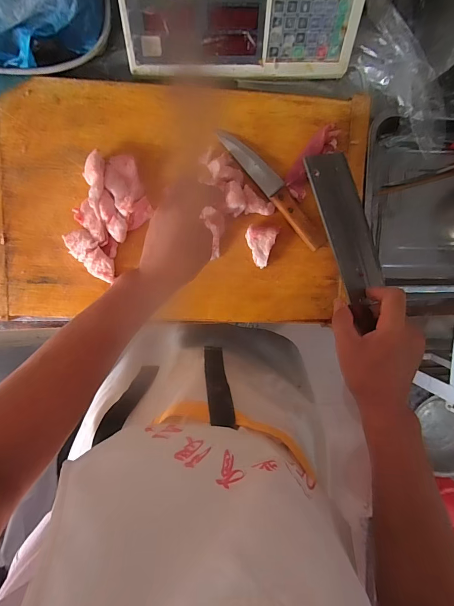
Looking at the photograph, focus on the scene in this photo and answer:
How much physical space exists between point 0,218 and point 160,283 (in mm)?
304

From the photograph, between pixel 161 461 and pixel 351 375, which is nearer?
pixel 161 461

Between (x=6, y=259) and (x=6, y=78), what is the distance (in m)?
0.260

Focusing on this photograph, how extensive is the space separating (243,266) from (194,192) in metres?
0.168

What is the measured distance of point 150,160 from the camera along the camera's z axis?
509 millimetres

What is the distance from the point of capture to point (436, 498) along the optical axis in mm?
342

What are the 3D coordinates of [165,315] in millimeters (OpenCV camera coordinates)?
(-94, 20, 505)

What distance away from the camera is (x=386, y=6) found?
491 mm

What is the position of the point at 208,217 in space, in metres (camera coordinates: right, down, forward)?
(-0.028, -0.127, 0.490)

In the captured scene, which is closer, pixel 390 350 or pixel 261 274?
pixel 390 350

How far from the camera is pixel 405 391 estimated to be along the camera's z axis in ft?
1.185

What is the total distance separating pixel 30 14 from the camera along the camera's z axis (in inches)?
16.32

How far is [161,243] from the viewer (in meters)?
0.389

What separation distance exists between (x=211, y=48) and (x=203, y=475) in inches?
21.74

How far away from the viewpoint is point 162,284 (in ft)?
1.294

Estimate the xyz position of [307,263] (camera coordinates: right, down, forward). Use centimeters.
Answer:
(13.1, -6.4, 53.6)

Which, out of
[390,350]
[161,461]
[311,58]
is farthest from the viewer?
[311,58]

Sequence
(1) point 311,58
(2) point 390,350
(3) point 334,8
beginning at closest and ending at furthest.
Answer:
1. (2) point 390,350
2. (3) point 334,8
3. (1) point 311,58

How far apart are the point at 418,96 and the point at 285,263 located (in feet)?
1.043

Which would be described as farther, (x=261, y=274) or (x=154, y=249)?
(x=261, y=274)

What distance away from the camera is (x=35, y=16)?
418mm

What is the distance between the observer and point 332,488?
450mm

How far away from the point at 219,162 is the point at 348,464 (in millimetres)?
485
